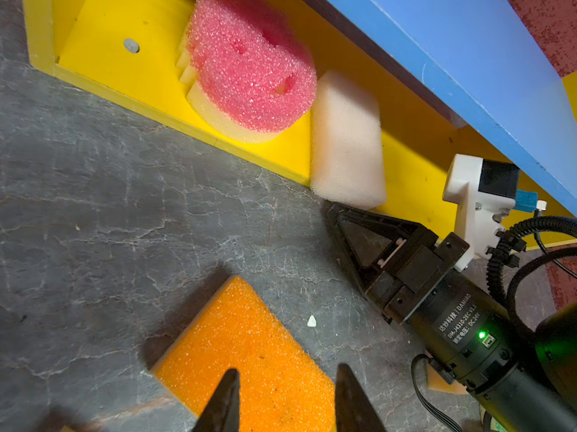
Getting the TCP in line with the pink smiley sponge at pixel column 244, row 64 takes three centimetres left and eight centimetres up.
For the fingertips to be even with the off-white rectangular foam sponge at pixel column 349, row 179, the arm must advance eighteen centimetres.
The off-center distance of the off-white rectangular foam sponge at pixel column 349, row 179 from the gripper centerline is six centimetres right.
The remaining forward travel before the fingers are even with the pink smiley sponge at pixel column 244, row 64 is sixteen centimetres.
